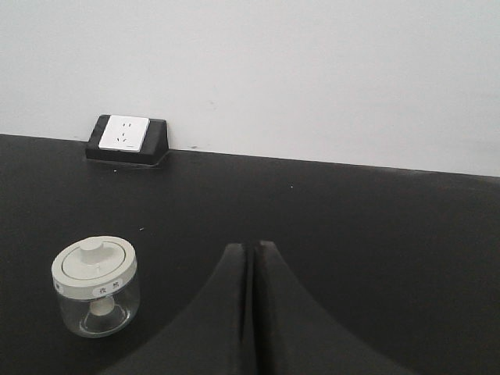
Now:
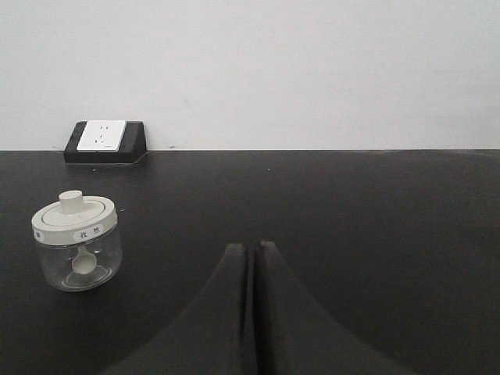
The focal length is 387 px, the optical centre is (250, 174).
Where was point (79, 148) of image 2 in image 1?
[101, 145]
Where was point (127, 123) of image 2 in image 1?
[150, 121]
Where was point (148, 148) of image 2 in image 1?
[170, 147]
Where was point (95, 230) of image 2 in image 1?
[114, 284]
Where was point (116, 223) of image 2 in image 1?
[135, 271]
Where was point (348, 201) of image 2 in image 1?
[373, 237]
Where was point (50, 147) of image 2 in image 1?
[72, 136]
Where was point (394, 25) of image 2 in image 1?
[442, 41]
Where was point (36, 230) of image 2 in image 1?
[56, 282]
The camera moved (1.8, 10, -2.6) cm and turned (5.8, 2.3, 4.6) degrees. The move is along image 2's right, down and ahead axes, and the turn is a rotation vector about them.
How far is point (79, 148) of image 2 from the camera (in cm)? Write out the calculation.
Match in image 1: (101, 145)
Lens distortion: small
With the camera's turn undone = (101, 145) rotated by (-5.8, -2.3, -4.6) degrees = (83, 197)
Disparity in y = 197 - 148 = 49 px
Pixels from centre = 197 - 174 = 23 px
Depth = (focal length × move down - pixels from centre × move ahead) / disparity = (387 × 10 - 23 × (-2.6)) / 49 = (3870 - (-59.8)) / 49 = 3929.8 / 49 = 80.2 cm
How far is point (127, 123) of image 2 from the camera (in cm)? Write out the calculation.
Match in image 1: (150, 121)
Lens distortion: small
With the camera's turn undone = (150, 121) rotated by (-5.8, -2.3, -4.6) degrees = (132, 169)
Disparity in y = 169 - 123 = 46 px
Pixels from centre = 169 - 174 = -5 px
Depth = (focal length × move down - pixels from centre × move ahead) / disparity = (387 × 10 - (-5) × (-2.6)) / 46 = (3870 - 13) / 46 = 3857 / 46 = 83.8 cm
